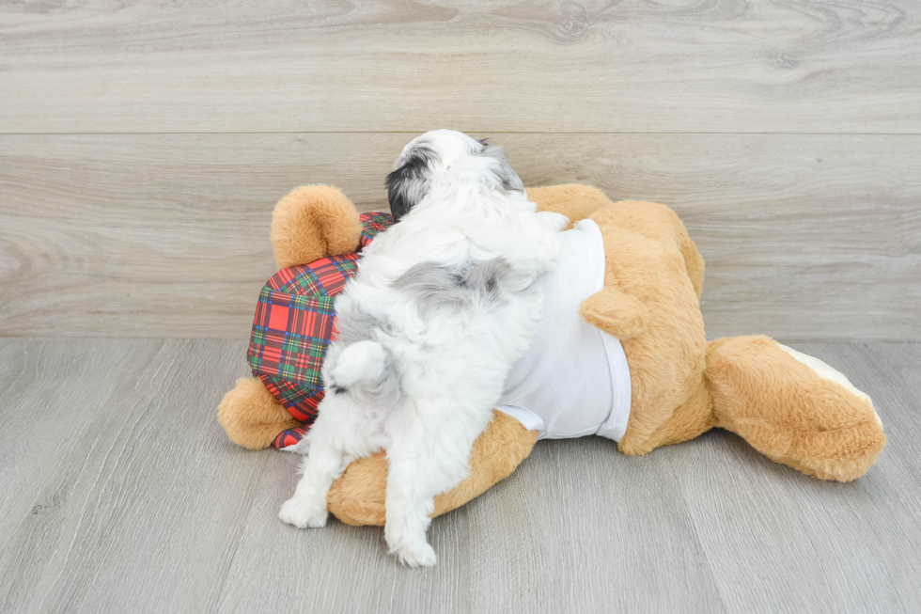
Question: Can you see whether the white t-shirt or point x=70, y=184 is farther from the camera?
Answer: Point x=70, y=184

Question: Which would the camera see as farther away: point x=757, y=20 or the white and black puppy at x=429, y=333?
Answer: Point x=757, y=20

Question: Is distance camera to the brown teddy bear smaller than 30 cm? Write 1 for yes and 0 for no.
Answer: 0

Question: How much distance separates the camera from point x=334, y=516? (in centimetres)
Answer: 60 cm

